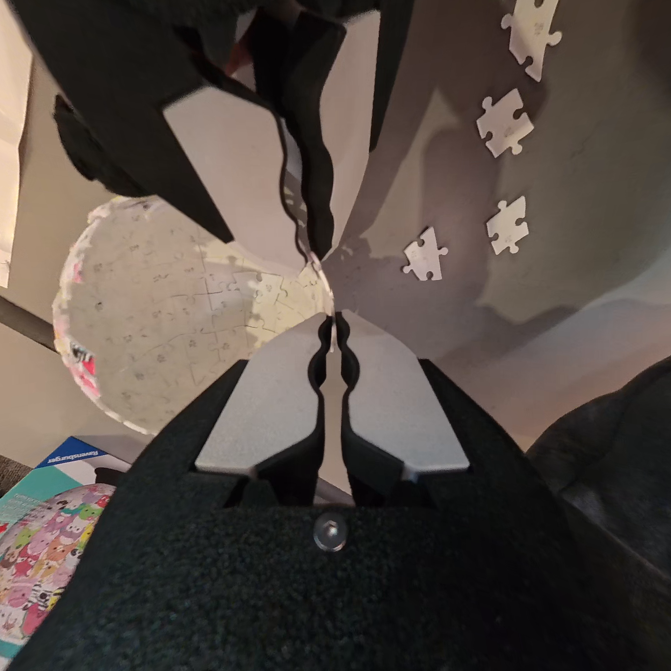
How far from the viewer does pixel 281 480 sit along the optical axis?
0.07 m

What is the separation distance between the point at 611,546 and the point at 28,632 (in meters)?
0.33

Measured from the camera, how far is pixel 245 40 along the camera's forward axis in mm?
90

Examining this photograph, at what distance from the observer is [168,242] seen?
150 millimetres

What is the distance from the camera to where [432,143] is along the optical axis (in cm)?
18.5

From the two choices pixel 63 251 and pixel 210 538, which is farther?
pixel 63 251

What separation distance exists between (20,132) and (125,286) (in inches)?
5.51

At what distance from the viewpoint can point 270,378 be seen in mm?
87

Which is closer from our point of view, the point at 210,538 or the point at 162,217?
the point at 210,538

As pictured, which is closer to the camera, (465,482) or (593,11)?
(465,482)

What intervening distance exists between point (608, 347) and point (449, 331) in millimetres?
148

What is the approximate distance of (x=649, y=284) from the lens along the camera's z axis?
9.06 inches

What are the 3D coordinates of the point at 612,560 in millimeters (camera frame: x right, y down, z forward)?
(91, 74, 93)

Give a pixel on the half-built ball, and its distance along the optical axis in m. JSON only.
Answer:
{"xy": [174, 327], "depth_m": 0.193}

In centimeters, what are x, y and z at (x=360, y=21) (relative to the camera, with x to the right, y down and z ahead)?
(0.6, -8.2, 7.4)

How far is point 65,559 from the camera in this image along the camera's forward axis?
220 mm

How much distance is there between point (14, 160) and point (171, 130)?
0.720 ft

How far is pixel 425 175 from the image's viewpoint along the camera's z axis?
0.634 feet
